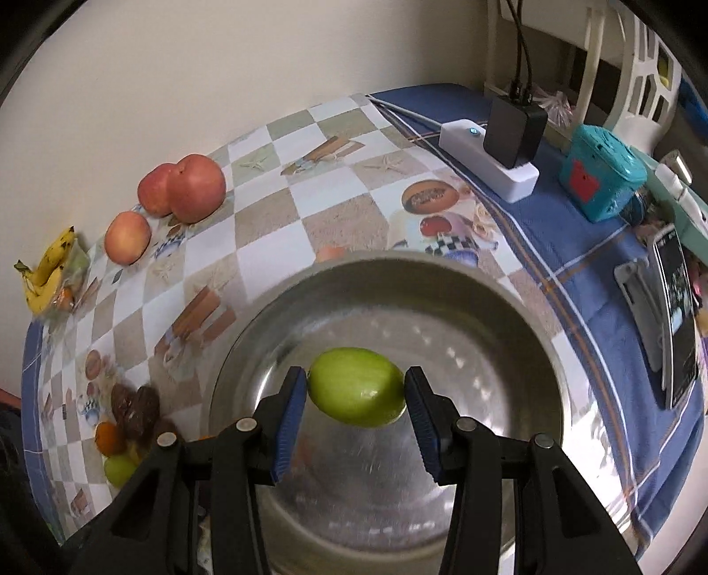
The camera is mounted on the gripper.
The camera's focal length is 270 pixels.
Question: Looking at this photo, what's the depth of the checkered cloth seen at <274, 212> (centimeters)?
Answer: The depth is 24.2 centimeters.

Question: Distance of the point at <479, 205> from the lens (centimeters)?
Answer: Approximately 20.7 centimeters.

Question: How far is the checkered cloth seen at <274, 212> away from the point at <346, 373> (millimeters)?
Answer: Looks like 187 millimeters.

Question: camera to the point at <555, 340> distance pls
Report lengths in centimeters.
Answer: 15.9 centimeters or so.

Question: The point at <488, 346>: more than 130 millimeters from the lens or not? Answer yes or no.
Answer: Yes

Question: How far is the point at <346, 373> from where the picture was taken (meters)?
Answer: The depth is 0.115 meters.

